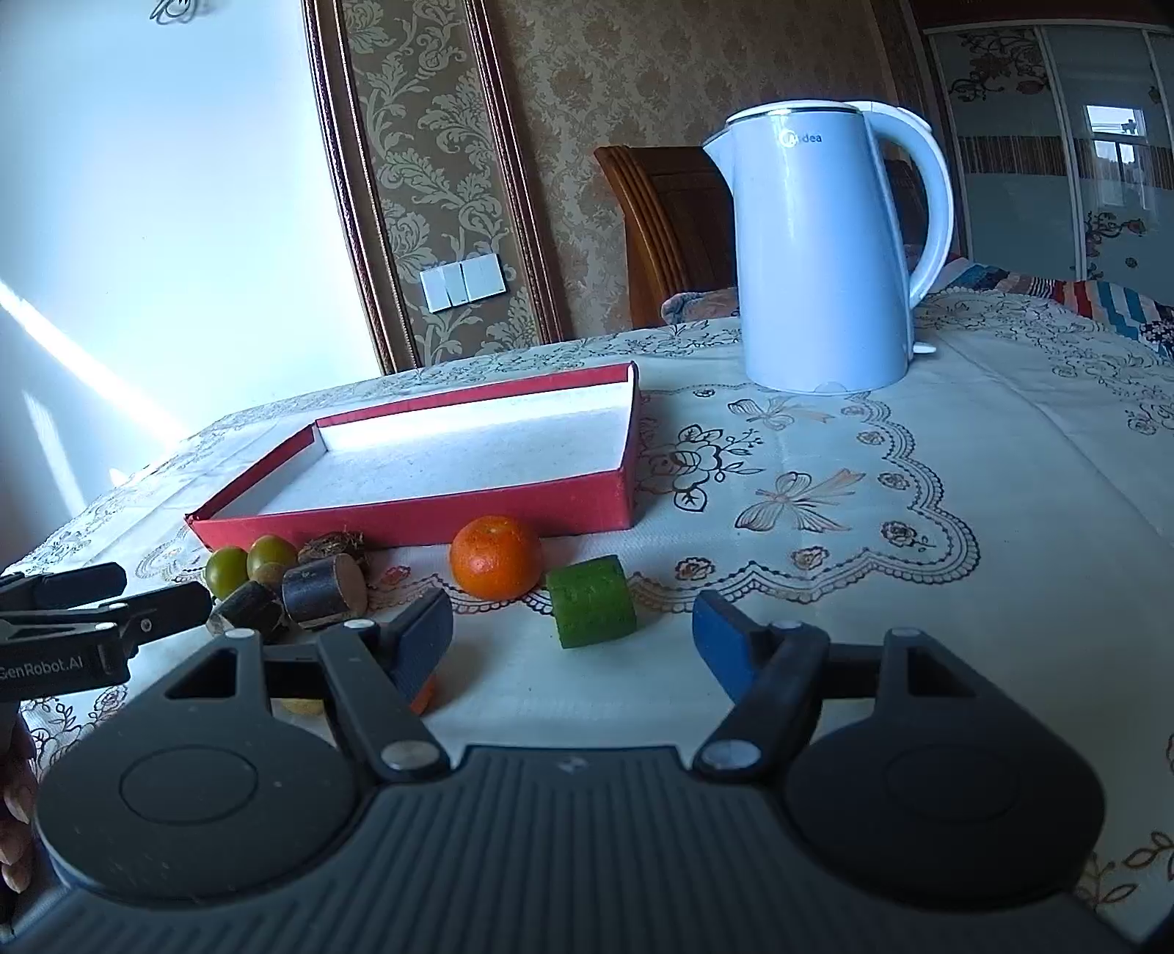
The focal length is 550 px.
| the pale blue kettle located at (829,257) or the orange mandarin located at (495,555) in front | the orange mandarin |
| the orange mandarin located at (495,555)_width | 4.4 cm |
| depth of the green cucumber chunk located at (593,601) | 19.5 cm |
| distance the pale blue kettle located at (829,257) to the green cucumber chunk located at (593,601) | 31.9 cm |
